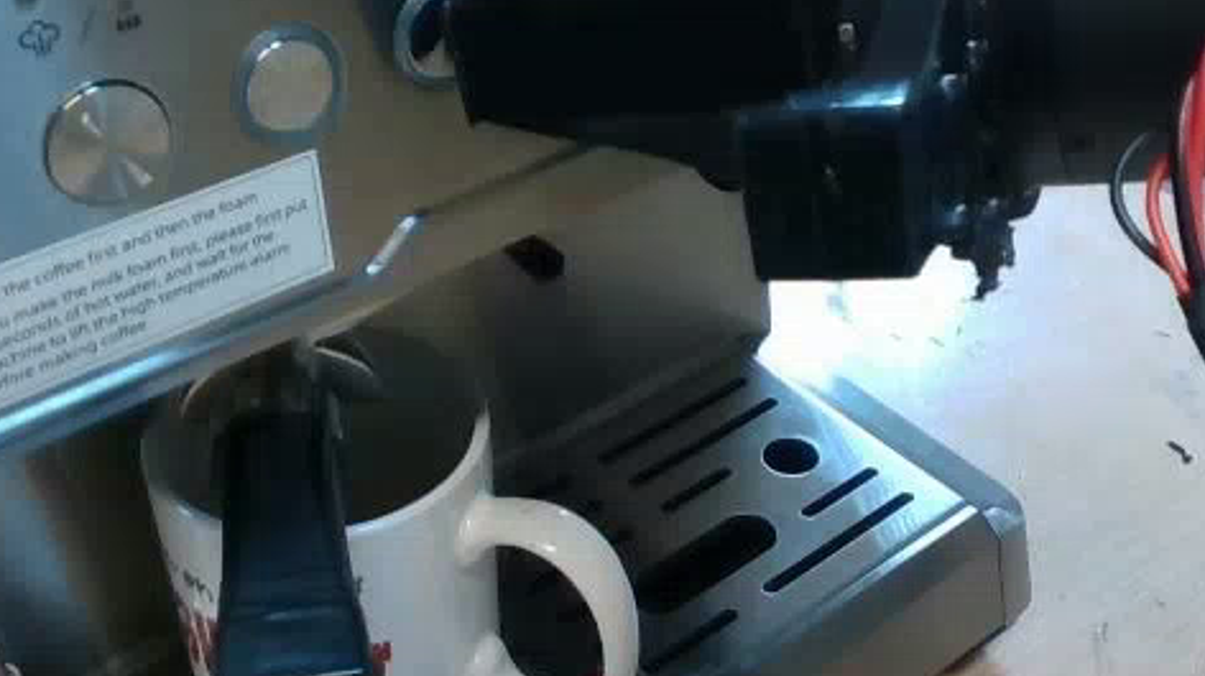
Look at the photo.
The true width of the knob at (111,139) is 18 millimeters.
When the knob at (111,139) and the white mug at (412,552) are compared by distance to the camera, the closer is the knob.
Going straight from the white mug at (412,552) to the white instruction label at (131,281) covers 125 millimeters.
